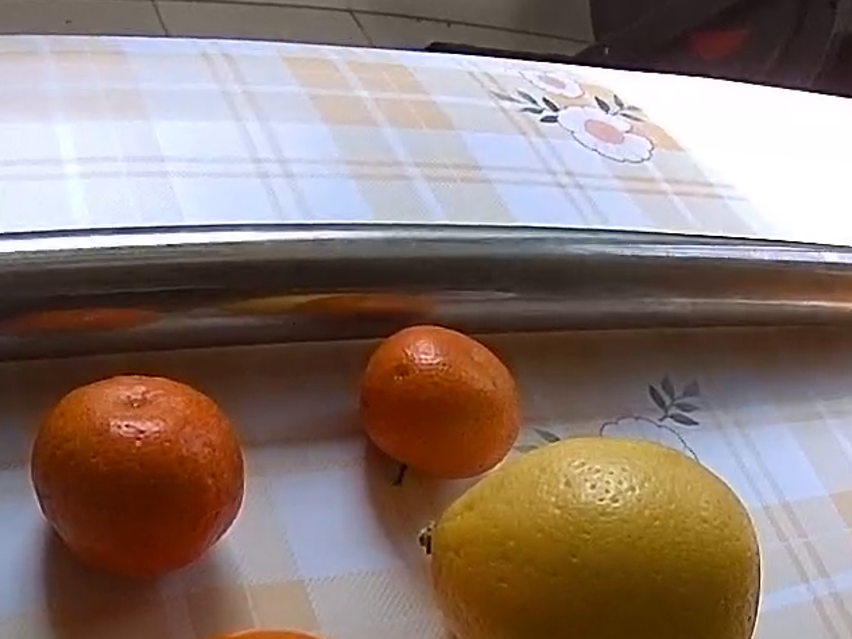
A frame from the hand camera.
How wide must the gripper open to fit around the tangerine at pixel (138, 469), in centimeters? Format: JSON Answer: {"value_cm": 3.8}
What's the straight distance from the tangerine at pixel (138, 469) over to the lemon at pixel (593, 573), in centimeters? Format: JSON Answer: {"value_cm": 8.0}
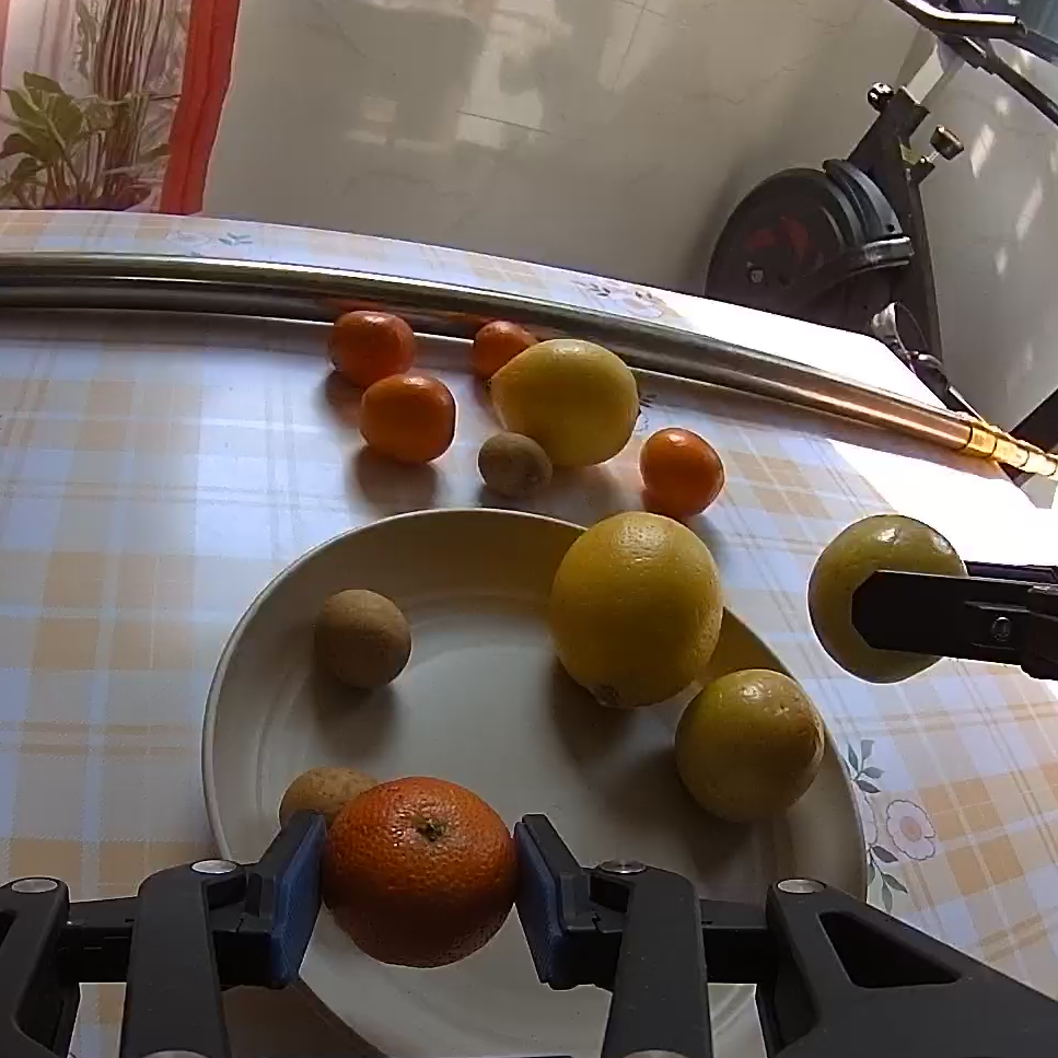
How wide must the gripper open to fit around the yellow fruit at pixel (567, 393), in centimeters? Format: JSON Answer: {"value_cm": 5.9}
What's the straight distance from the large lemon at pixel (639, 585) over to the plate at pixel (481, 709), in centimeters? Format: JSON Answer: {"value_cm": 6.0}
